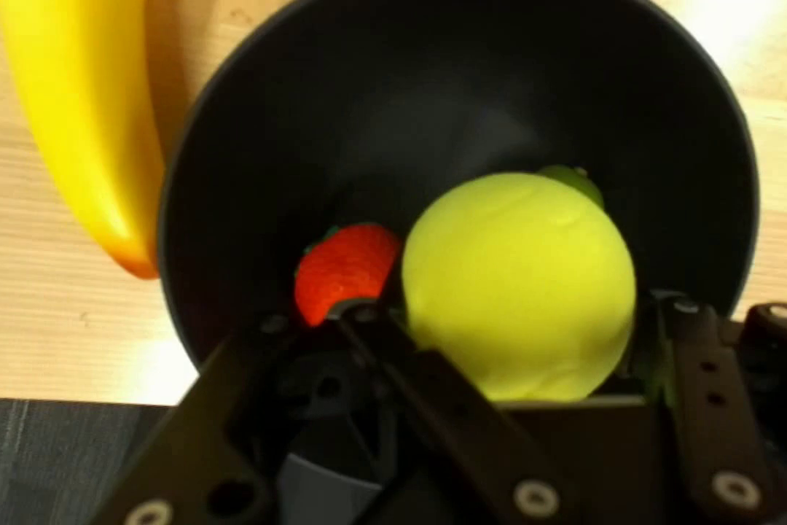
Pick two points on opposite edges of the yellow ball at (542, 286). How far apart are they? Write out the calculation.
Real size ≈ 5.5 cm
Endpoints: (405, 302), (634, 276)
Apparent size = √((634 - 405)² + (302 - 276)²) = 230 px
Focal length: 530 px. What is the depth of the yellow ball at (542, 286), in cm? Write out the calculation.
Distance = focal length × real size / apparent size = 530 × 5.5 / 230 = 12.7 cm
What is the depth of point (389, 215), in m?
0.252
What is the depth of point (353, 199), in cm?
24.5
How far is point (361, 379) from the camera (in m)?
0.115
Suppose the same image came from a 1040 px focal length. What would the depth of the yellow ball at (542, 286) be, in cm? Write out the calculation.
Distance = focal length × real size / apparent size = 1040 × 5.5 / 230 = 24.9 cm
